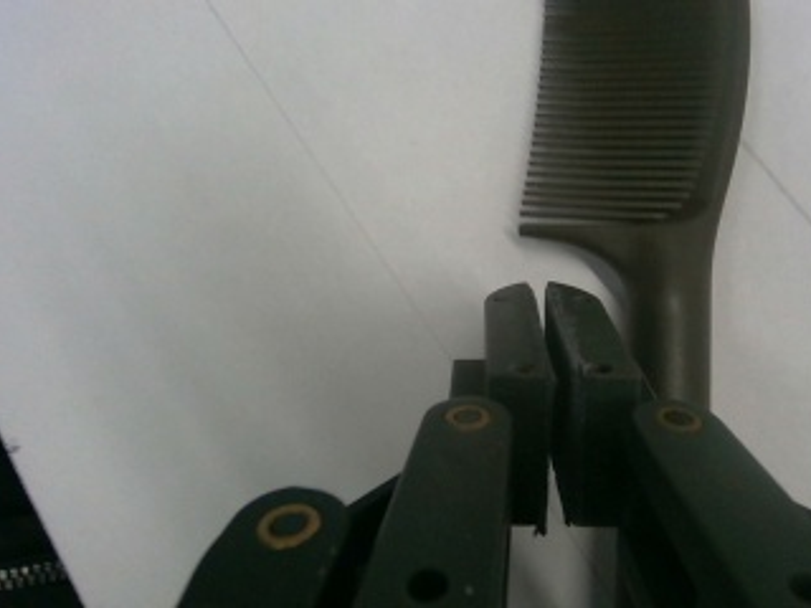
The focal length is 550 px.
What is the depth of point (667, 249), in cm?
12.6
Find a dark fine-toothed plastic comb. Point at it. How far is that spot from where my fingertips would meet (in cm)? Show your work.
Where the fingertips would meet: pixel (531, 335), depth: about 11.2 cm
Dark fine-toothed plastic comb: pixel (644, 57), depth: about 13.6 cm
Forward = object depth - fingertip depth = 13.6 - 11.2 = 2.4 cm
Right of the fingertips: about 3.0 cm
Down from the fingertips: about -6.8 cm
Straight-line distance = sqrt(forward^2 + right^2 + down^2) = sqrt(2.4^2 + 3.0^2 + (-6.8)^2) = 7.8 cm
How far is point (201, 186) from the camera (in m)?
0.148
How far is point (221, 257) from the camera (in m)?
0.145
